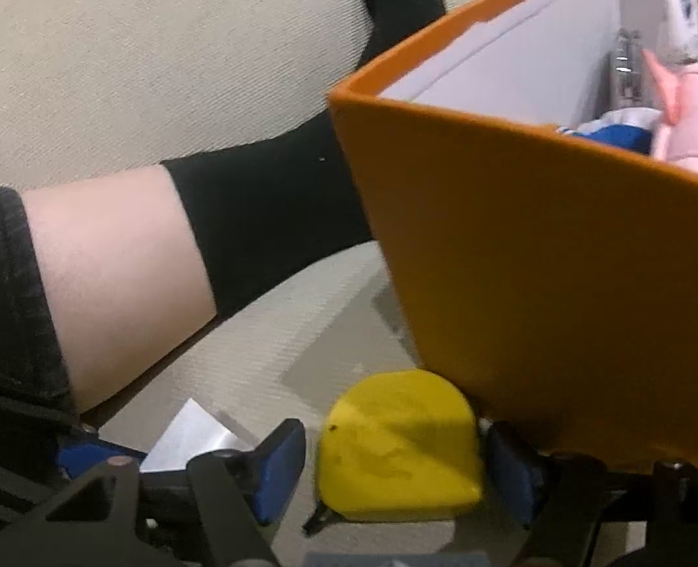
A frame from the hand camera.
(1) I need to know which is nearer the camera, the surface at 403,19 or the surface at 207,268. Reply in plain English.
Solution: The surface at 207,268 is closer to the camera.
(2) What distance is the surface at 481,267 from the camera at (mm)? Reply in plain English.
Solution: The depth is 92 mm.
(3) How much distance separates the camera from the surface at 330,156 (mm)? Reply in plain English.
Solution: About 216 mm.
